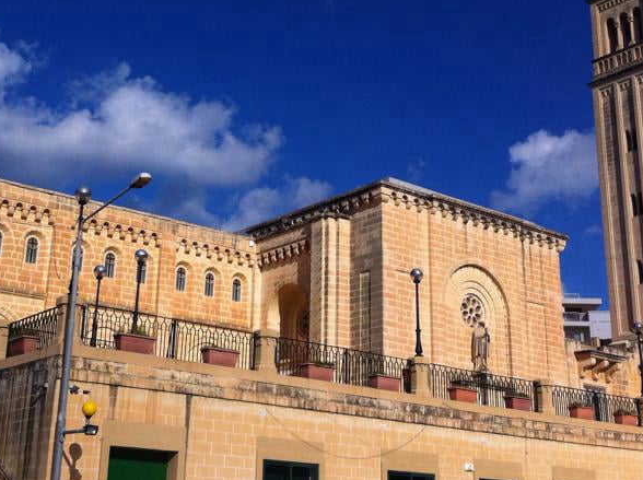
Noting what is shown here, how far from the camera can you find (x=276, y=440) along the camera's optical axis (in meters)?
20.9

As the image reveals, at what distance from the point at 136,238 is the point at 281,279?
5.87 m

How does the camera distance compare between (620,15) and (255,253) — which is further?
(620,15)

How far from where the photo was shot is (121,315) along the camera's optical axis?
30524 mm

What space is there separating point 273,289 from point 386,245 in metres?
6.44

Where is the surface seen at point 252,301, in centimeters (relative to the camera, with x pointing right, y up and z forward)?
(-278, -244, 3728)

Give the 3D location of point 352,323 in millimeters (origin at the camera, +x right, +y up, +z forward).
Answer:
(1060, -2858, 32418)

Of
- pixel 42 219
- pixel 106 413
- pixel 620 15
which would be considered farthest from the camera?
pixel 620 15

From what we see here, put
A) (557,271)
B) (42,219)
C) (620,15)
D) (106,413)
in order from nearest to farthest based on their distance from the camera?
(106,413) < (42,219) < (557,271) < (620,15)

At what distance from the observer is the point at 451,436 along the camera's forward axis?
24.4 meters

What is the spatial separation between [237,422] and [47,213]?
50.1ft

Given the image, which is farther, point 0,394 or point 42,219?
point 42,219

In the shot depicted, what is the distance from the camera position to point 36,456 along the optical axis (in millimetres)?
18256

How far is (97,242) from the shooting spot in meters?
33.5

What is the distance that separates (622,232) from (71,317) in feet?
136

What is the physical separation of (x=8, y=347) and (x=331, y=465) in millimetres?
7963

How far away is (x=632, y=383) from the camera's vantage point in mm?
47633

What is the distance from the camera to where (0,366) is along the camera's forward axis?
20.9 metres

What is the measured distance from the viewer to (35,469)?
18.2 meters

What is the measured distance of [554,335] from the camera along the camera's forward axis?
3703 cm

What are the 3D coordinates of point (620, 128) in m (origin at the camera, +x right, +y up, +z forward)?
(16.89, 6.34, 53.56)

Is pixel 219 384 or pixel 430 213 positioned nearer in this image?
pixel 219 384

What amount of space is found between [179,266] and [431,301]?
31.8 feet
